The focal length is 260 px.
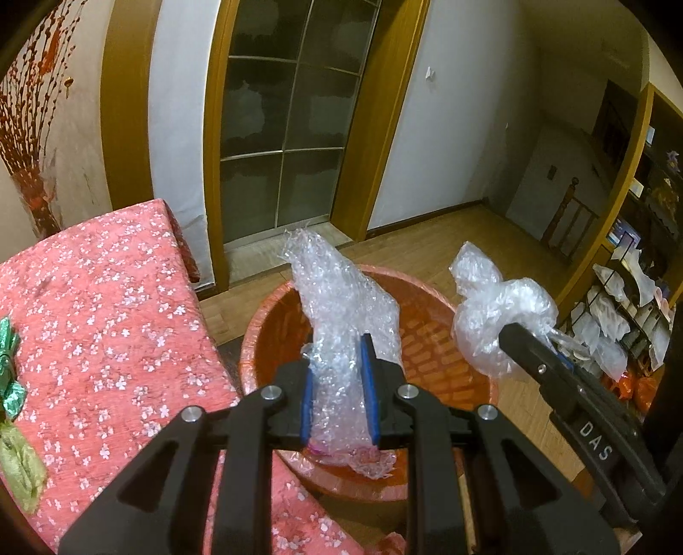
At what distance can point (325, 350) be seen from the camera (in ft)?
0.36

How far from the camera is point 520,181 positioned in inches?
138.05

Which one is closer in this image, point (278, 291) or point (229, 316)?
point (278, 291)

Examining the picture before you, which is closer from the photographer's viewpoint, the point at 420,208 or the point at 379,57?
the point at 379,57

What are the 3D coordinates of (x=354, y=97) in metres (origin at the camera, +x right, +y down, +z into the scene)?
(0.089, -1.085, 1.289)

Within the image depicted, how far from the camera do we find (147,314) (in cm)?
20.8

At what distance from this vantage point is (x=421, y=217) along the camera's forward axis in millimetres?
2177

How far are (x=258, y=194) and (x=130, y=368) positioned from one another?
1.32m

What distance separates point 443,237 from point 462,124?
1.00 m

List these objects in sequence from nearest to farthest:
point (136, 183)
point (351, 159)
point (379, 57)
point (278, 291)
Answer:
point (278, 291) < point (136, 183) < point (379, 57) < point (351, 159)

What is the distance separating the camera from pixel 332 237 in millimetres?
1740

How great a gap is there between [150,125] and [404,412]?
0.92 metres

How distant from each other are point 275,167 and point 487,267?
1.37m

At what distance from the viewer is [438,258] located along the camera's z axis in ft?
6.05

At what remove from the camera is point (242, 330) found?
1.09 meters

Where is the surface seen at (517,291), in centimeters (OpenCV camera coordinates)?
(10.7, 0.7, 13.2)

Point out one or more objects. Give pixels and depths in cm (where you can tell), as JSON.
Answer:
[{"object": "pink flowered cloth", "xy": [98, 325]}, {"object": "glass door", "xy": [290, 141]}, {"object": "orange trash basket", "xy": [448, 372], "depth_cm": 32.0}]

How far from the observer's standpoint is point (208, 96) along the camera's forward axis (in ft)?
1.98
